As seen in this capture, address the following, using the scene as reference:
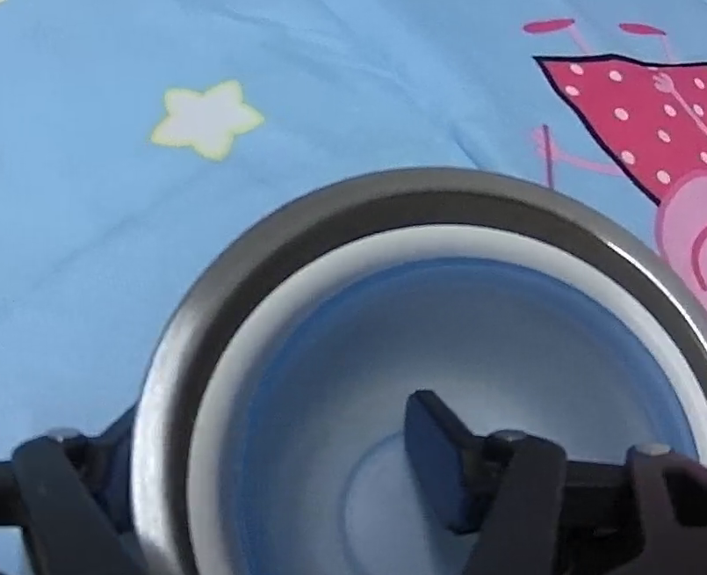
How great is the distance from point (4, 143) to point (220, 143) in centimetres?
7.5

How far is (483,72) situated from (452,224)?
0.138 m

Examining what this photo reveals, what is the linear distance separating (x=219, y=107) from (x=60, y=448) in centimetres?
15.3

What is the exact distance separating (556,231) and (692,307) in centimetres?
3.9

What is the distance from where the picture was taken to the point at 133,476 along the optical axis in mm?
105

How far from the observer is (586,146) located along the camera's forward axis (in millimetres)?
245

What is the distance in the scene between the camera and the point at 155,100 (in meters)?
0.216

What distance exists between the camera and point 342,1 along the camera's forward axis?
0.264 meters

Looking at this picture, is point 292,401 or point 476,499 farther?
point 292,401

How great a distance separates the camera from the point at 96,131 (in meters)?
0.205

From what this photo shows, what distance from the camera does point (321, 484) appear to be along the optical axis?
145 millimetres

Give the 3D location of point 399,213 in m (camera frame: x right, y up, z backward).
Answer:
(0.010, 0.016, -0.142)

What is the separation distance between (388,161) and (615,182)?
0.300ft

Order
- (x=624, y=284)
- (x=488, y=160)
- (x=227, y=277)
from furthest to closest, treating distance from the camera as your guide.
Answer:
(x=488, y=160)
(x=624, y=284)
(x=227, y=277)

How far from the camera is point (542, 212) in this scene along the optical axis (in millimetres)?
148

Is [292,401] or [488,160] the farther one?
[488,160]

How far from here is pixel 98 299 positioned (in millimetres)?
175

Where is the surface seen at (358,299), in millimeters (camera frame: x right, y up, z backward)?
(1, -2, -138)

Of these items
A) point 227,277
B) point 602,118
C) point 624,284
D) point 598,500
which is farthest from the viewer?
point 602,118

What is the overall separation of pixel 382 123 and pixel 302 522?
5.66 inches

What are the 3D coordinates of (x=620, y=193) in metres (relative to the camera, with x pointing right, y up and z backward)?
(0.103, 0.034, -0.235)

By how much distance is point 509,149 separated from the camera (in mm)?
234

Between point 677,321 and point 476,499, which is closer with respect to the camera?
point 476,499
